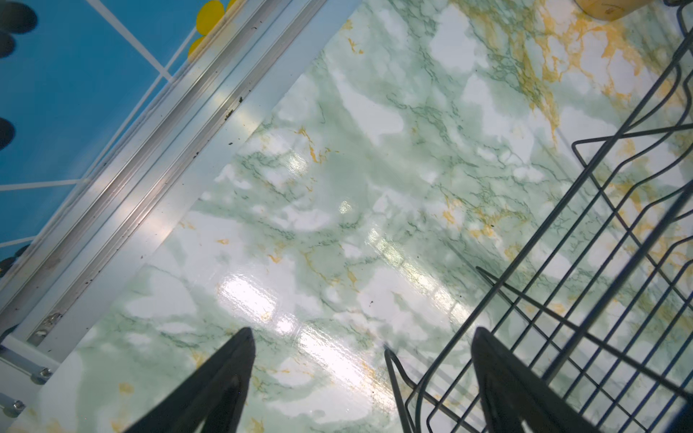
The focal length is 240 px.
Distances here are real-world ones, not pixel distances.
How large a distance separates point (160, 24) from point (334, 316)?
233 mm

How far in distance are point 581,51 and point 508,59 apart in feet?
0.241

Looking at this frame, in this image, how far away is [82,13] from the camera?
126 mm

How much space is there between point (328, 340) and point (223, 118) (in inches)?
7.37

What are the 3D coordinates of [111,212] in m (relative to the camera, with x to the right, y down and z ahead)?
(-0.201, 0.009, 0.195)

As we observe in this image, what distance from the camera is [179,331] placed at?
0.182 meters

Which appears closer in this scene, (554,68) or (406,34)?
(406,34)

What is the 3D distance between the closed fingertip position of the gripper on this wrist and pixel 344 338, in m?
0.124

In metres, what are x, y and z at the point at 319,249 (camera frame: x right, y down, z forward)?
(-0.033, 0.036, 0.193)

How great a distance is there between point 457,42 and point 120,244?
30.1cm

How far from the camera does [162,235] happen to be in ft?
0.583

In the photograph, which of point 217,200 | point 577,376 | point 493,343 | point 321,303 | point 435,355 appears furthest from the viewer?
point 577,376

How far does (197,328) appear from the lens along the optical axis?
0.184 metres

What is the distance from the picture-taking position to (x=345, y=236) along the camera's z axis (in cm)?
19.5

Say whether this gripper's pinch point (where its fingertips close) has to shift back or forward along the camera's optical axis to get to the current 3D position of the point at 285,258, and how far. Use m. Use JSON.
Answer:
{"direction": "forward", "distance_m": 0.095}

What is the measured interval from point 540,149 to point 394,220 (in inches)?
5.68

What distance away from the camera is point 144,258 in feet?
0.578

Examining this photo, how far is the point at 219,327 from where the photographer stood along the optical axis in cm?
18.6

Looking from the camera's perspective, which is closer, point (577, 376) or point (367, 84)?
point (367, 84)

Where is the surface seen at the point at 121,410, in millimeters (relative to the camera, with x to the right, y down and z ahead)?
(-179, 145, 181)

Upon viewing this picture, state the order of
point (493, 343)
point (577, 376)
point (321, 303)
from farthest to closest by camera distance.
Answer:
point (577, 376) > point (321, 303) > point (493, 343)

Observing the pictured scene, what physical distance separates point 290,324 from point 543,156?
256 millimetres

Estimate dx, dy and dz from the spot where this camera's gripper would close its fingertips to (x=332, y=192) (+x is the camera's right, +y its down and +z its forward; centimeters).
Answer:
(-2.2, -5.8, 9.6)

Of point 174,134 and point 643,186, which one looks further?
point 643,186

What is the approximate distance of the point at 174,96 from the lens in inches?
8.03

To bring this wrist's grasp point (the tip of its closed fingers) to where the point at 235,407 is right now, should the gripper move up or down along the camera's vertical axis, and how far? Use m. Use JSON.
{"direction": "down", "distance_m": 0.017}

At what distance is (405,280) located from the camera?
0.681ft
